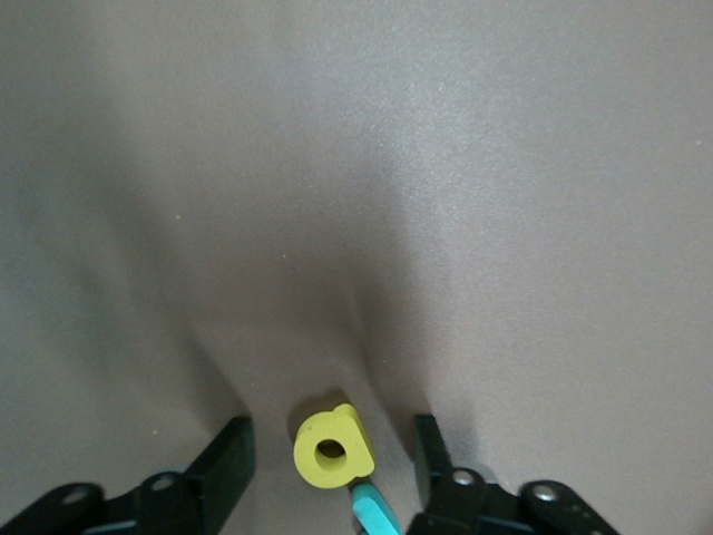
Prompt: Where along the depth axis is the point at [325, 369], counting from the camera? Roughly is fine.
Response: It's about 0.15 m away.

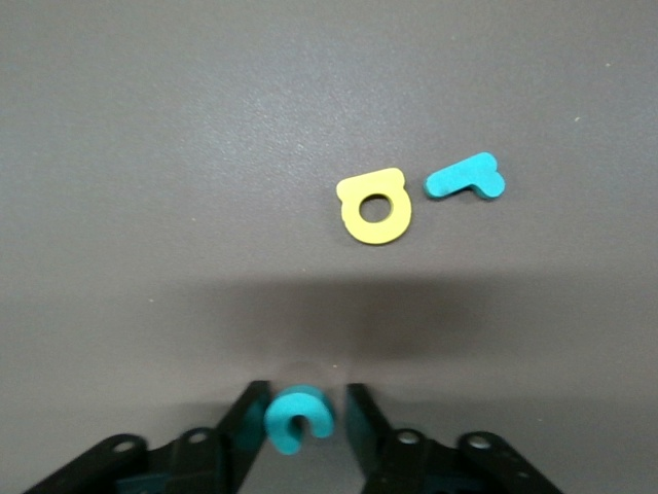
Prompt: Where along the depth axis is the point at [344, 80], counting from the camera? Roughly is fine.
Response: It's about 0.14 m away.

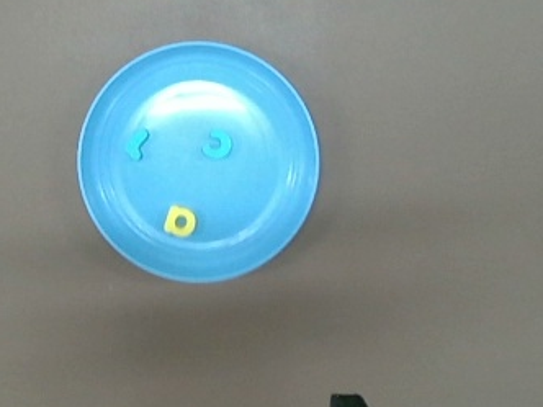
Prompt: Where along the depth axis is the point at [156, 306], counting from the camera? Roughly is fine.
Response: It's about 0.55 m away.

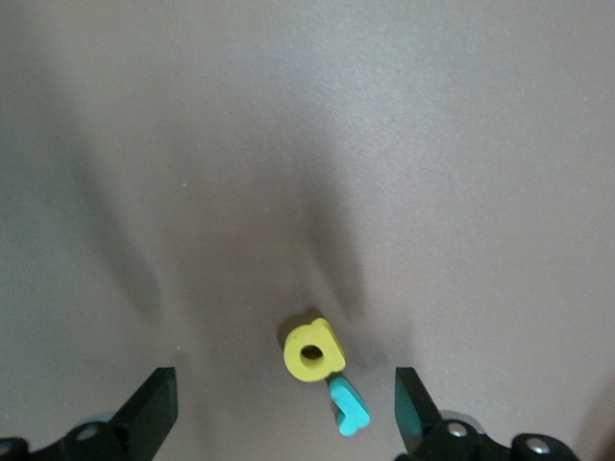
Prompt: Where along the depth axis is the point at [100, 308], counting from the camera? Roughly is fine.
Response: It's about 0.17 m away.

